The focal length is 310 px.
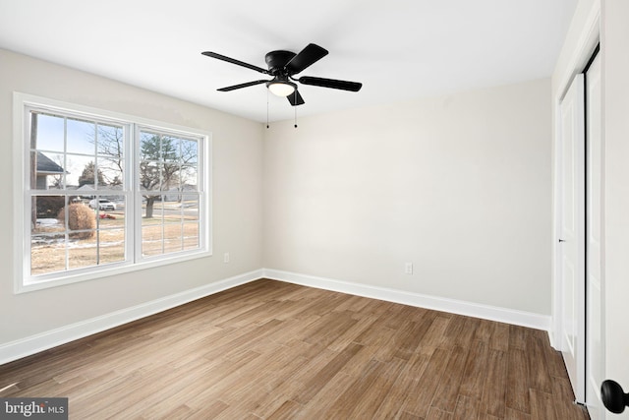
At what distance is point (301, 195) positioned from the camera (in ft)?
16.1

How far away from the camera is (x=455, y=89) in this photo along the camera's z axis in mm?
3529

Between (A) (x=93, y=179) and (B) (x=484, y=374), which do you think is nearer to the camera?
(B) (x=484, y=374)

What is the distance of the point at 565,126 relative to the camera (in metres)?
2.50

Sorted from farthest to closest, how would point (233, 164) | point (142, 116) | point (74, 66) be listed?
point (233, 164)
point (142, 116)
point (74, 66)

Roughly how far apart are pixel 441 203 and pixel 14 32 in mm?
4260

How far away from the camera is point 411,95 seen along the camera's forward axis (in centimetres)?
380

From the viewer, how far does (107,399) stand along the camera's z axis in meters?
2.11

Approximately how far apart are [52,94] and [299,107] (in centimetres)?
269

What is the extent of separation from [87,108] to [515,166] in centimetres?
447

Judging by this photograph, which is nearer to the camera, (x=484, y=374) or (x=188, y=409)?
(x=188, y=409)

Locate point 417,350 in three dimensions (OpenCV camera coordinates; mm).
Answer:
(931, 1274, 2801)

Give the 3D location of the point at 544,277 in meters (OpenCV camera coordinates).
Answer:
(2.41, 0.71, 3.23)

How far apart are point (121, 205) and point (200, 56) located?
191cm

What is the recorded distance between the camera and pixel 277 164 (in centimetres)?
515

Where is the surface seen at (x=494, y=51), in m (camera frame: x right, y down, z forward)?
(1.54, -1.35, 2.64)

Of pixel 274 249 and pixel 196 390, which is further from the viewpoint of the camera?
pixel 274 249

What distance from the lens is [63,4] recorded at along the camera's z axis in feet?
6.60

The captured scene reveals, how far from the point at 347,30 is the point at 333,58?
1.61 feet

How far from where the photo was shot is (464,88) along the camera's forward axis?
3.50 m

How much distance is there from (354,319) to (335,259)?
47.3 inches

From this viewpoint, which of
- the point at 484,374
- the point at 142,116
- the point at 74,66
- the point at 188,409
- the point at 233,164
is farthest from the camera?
the point at 233,164

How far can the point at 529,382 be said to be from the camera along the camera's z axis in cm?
231
